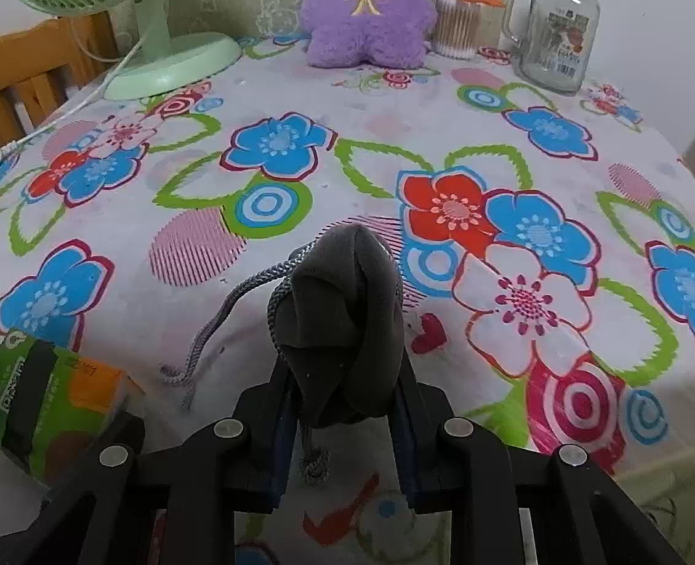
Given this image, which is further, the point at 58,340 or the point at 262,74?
the point at 262,74

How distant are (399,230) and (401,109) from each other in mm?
141

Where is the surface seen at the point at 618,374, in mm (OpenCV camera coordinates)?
(122, 43, 136)

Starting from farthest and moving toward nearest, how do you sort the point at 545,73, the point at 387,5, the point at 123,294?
1. the point at 545,73
2. the point at 387,5
3. the point at 123,294

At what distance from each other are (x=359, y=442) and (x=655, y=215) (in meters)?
0.253

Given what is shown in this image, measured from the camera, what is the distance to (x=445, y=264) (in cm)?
17.6

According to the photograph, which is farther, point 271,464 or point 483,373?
point 483,373

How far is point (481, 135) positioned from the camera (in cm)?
25.3

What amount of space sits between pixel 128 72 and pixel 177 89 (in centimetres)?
7.6

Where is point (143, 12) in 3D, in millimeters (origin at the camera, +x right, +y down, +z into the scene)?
(-223, -291, 291)

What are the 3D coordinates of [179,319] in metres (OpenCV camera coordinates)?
(-0.074, 0.017, 0.156)

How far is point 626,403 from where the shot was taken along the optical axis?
0.417 feet

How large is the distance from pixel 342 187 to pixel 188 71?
256 millimetres

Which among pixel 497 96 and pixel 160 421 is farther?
pixel 497 96

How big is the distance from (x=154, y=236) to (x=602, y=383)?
234 mm

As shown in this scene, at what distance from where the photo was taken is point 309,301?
86 mm

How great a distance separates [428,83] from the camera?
312 millimetres

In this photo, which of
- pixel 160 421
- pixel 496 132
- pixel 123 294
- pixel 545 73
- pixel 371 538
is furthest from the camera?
pixel 545 73

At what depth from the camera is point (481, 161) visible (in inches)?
9.06

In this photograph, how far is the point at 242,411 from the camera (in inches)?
3.50

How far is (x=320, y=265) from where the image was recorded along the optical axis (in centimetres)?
8.5

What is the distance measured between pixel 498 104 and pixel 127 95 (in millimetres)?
370

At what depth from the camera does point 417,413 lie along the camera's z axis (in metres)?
0.087
